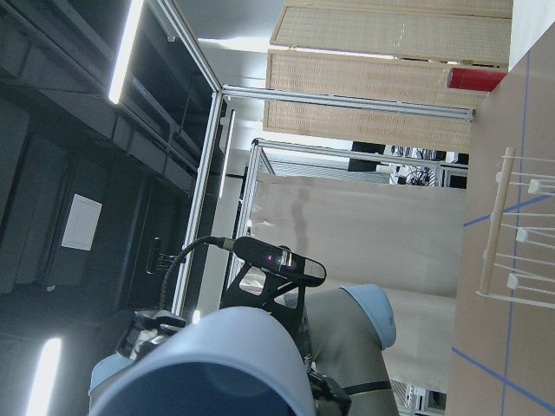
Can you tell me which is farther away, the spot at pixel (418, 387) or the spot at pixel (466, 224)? spot at pixel (418, 387)
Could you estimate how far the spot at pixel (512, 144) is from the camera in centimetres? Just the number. 103
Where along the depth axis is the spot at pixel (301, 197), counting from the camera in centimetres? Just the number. 202
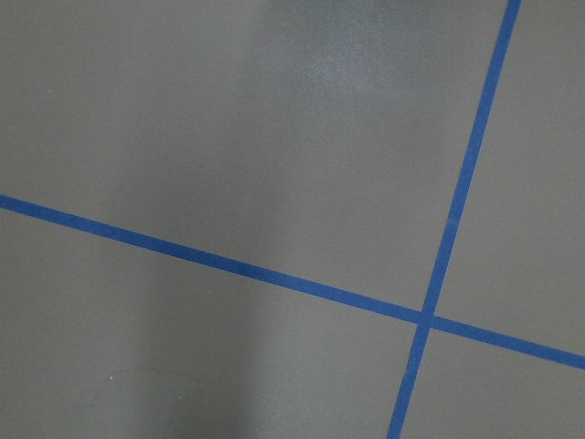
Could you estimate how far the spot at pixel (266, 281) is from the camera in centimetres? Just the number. 33
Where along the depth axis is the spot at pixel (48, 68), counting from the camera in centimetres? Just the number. 32
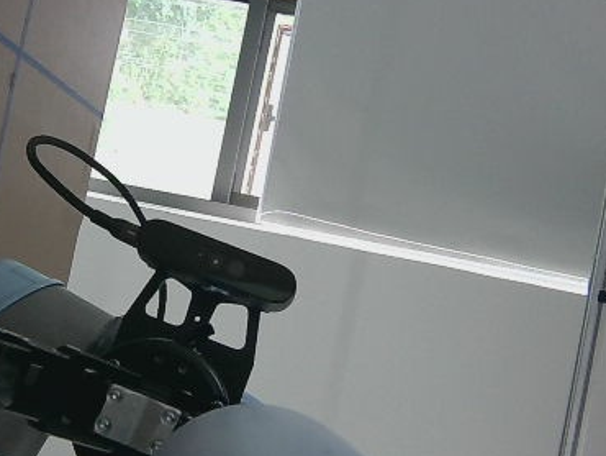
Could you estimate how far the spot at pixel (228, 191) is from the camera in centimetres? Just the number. 278
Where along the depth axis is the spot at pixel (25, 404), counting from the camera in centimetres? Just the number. 38
